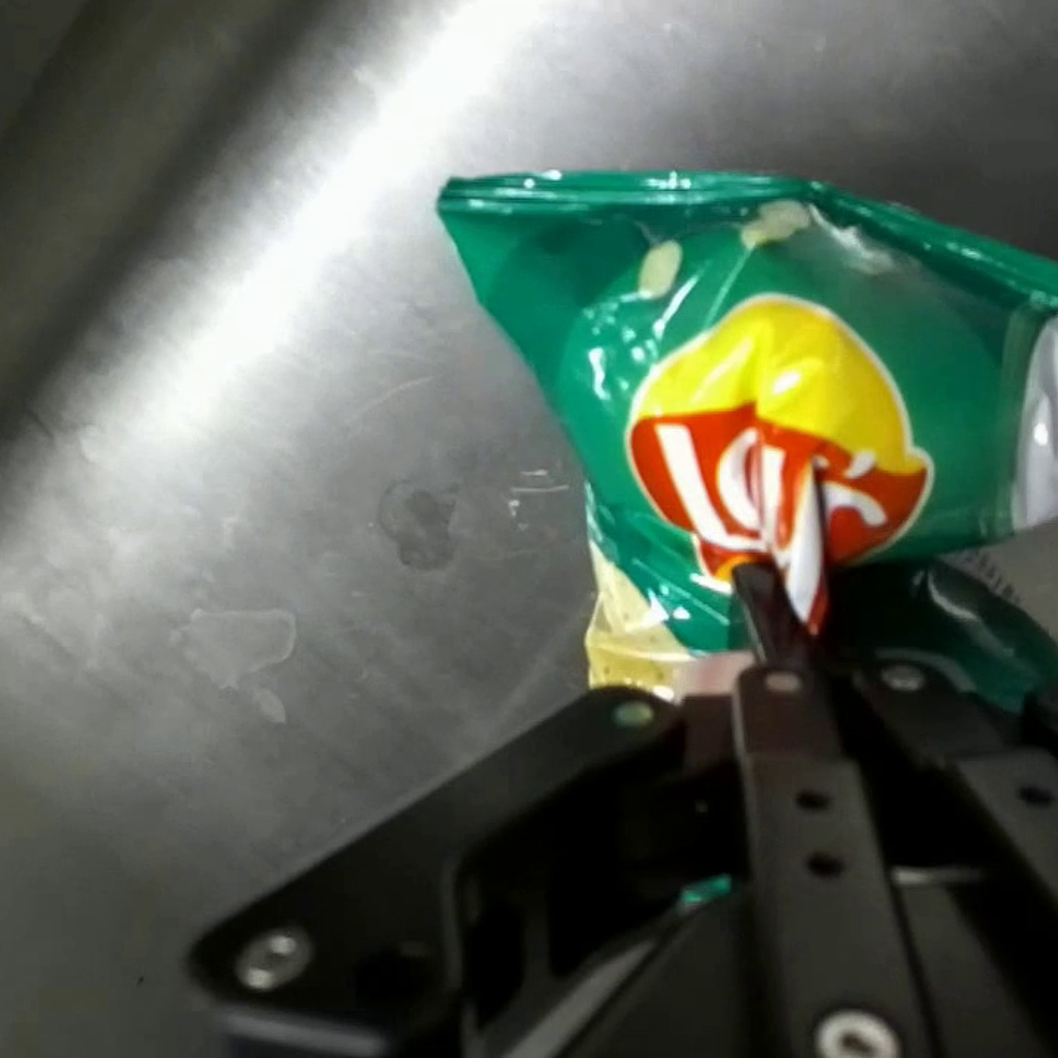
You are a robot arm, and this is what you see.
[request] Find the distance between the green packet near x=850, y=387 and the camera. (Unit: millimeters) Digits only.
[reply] 139
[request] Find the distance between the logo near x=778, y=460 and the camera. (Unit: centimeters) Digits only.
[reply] 14.2
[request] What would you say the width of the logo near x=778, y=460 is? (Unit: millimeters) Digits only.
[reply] 35
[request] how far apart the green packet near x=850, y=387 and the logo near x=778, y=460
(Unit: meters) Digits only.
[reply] 0.013
